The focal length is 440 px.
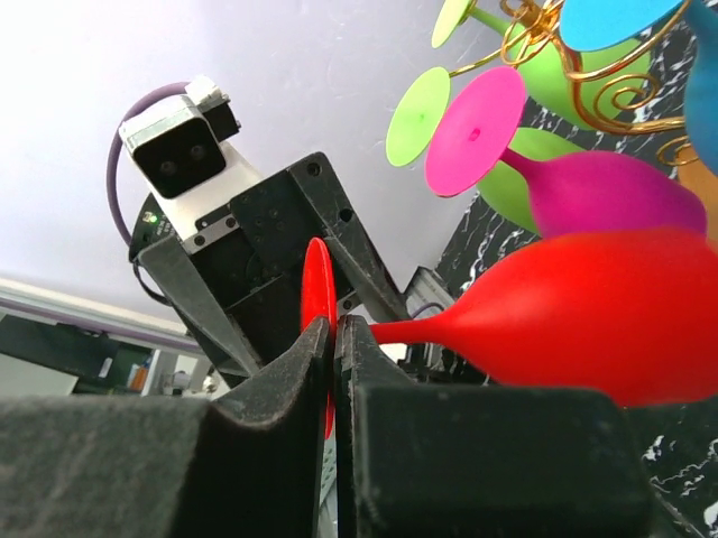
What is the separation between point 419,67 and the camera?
29.45 inches

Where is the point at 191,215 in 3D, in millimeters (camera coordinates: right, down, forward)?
(-93, -32, 242)

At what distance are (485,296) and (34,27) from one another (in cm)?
74.4

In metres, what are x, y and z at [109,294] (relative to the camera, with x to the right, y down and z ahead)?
(-0.449, 0.038, 0.785)

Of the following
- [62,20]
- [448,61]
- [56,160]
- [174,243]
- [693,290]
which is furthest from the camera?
[448,61]

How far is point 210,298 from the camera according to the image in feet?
0.694

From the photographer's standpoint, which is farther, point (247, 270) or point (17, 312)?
point (17, 312)

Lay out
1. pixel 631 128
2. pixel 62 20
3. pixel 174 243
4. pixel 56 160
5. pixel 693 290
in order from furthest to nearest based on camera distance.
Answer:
pixel 56 160 > pixel 62 20 > pixel 631 128 > pixel 174 243 > pixel 693 290

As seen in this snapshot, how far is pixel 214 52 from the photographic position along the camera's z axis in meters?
0.668

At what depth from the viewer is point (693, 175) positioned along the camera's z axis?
0.454m

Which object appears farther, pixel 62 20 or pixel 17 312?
pixel 17 312

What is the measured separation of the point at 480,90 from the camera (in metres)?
0.247

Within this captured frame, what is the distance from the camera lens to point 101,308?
30.42 inches

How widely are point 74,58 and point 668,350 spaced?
0.780m

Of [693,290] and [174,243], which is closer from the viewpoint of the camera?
[693,290]

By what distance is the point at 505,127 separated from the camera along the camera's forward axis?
0.217 metres

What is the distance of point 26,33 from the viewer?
1.981 ft

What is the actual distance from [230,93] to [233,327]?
0.597m

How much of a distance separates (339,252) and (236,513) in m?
0.184

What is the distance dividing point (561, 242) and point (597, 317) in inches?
1.43

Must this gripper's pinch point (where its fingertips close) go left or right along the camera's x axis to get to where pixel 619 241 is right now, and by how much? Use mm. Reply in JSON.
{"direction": "right", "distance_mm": 109}

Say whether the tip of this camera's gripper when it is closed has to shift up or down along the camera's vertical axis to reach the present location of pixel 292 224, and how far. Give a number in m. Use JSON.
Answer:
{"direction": "up", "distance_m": 0.043}

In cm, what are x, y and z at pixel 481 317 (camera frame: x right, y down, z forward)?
(4.7, 1.7, 16.9)

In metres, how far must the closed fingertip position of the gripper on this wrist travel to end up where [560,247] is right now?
0.095

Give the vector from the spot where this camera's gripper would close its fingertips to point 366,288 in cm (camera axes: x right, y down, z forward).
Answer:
(1.1, -0.9, 6.5)

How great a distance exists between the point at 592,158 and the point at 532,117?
21.81 inches

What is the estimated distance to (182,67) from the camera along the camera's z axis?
666mm
